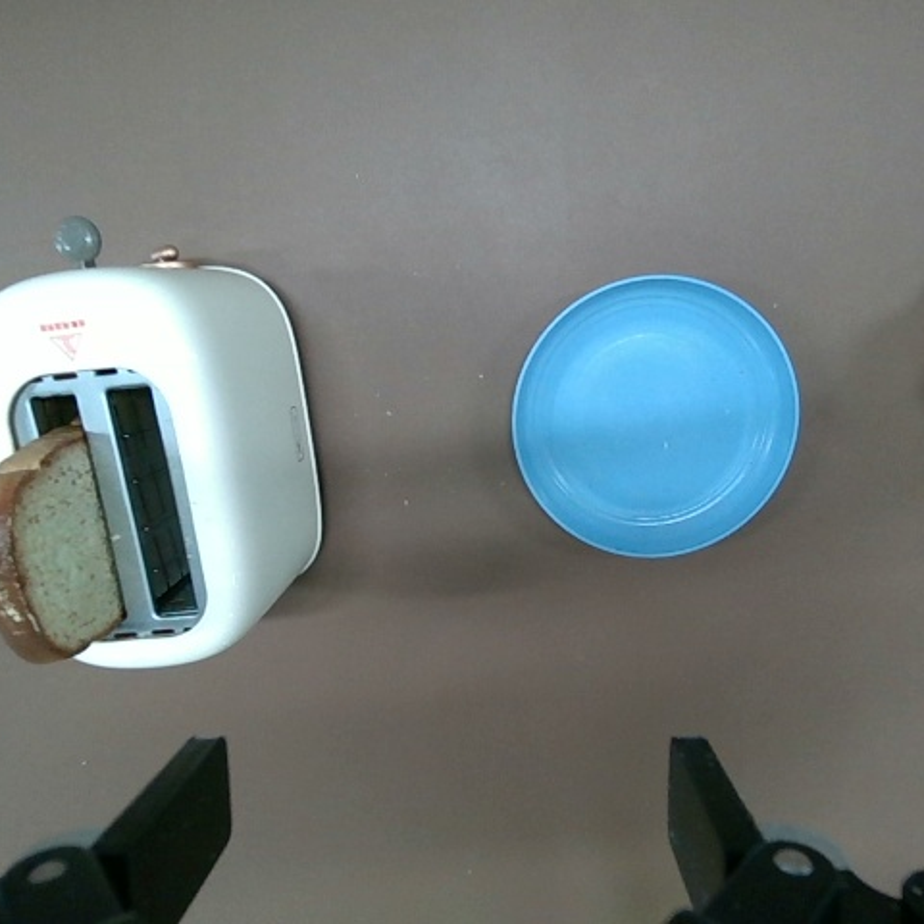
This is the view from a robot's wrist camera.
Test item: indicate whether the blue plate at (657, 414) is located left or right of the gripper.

Right.

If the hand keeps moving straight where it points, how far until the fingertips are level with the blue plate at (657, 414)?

37.8 cm.

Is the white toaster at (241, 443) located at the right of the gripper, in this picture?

No.

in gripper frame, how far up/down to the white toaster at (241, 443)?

5.5 cm up.

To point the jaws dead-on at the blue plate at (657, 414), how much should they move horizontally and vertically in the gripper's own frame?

12.3 cm right; 6.9 cm up.

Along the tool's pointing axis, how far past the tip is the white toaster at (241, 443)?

25.6 cm.

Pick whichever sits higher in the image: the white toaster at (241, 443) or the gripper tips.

The white toaster at (241, 443).

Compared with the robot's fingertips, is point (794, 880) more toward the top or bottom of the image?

Bottom.

